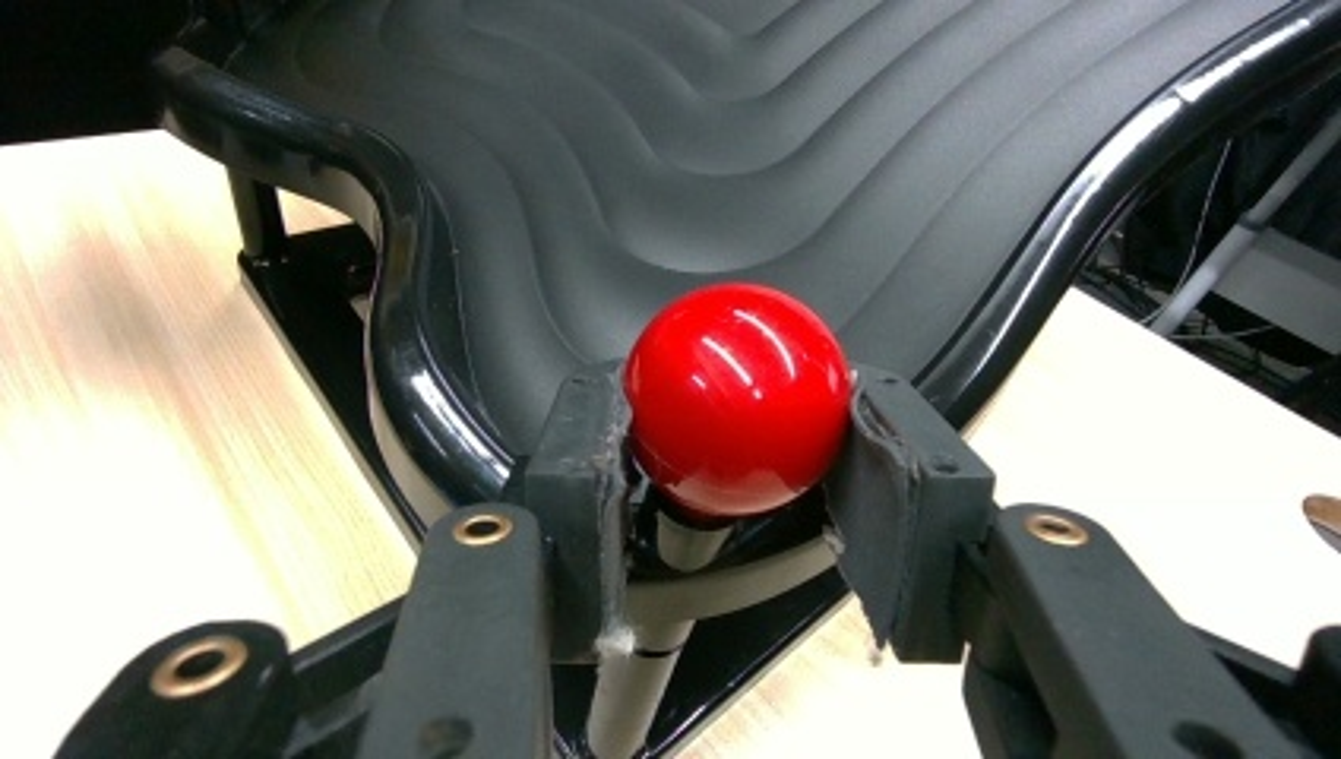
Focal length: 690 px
Q1. What's the distance to the red ball located at 738,381 from the camera position?
A1. 8.5 cm

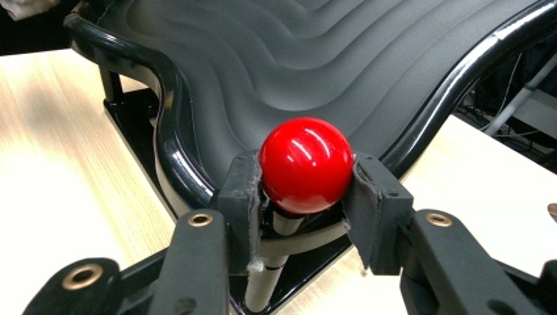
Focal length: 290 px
Q2. What's the distance to the red ball located at 306,159 from the camera position?
A2. 8.4 cm

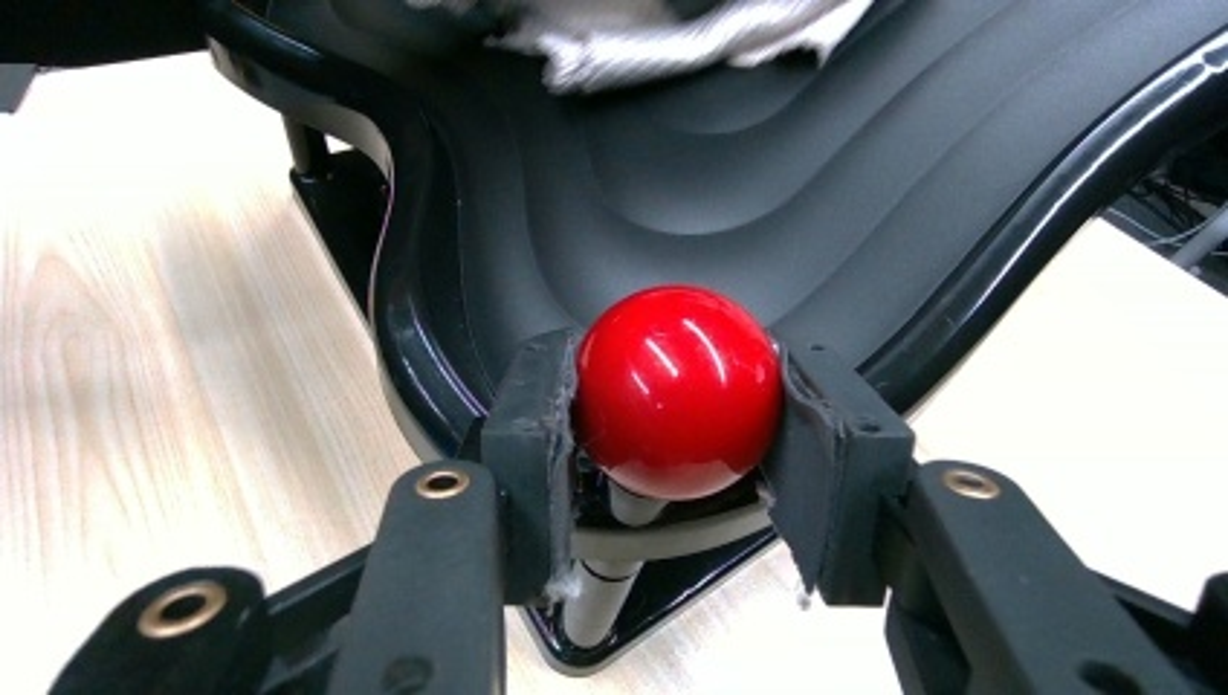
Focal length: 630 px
Q3. What's the distance to the red ball located at 676,357 from the camera position?
A3. 8.4 cm

